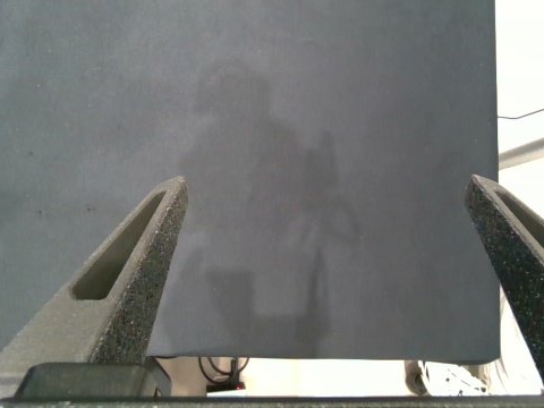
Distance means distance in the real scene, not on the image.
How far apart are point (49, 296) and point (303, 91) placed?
258 millimetres

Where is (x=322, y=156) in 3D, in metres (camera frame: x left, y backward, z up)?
(-0.045, -0.323, 0.042)

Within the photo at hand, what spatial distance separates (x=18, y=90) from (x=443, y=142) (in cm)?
36.3

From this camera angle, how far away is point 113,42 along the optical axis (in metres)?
0.304

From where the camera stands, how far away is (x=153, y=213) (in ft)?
0.350

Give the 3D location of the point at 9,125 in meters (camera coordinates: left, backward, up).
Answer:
(0.194, -0.282, 0.058)

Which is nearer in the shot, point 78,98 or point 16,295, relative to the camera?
point 16,295

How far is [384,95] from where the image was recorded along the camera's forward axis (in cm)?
34.2

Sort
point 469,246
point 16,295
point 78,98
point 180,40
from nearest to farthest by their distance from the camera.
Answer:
1. point 16,295
2. point 78,98
3. point 180,40
4. point 469,246

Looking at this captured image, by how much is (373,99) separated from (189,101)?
16.6 centimetres

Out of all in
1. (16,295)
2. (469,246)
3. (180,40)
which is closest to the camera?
(16,295)

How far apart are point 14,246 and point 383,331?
295 mm

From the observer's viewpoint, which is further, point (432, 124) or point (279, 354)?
point (432, 124)

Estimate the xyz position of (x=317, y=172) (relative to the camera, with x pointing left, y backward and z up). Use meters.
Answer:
(-0.041, -0.321, 0.027)

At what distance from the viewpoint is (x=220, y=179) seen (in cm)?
30.5

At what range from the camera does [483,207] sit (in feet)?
0.358

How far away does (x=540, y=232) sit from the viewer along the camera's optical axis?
9.2cm

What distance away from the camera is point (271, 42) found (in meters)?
0.329

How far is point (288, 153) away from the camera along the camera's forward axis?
31.8 cm

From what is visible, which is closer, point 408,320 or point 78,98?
point 78,98

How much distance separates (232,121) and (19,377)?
26.8 centimetres

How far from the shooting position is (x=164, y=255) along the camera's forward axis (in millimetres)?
109
